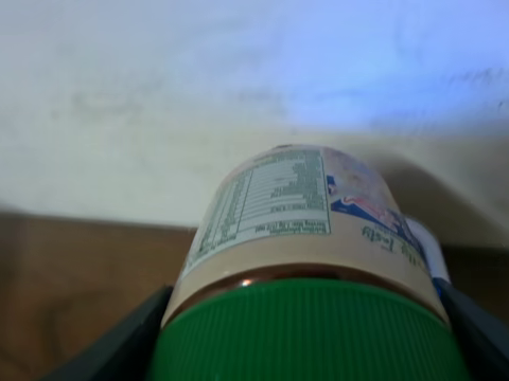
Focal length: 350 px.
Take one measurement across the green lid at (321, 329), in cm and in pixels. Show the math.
Physical size ≈ 5.6 cm
Edge pixels: (164, 329), (449, 329)
Size in the image = 449 − 164 = 285 px
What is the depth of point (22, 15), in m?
0.195
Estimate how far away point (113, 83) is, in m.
0.217
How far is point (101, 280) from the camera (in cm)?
33.1
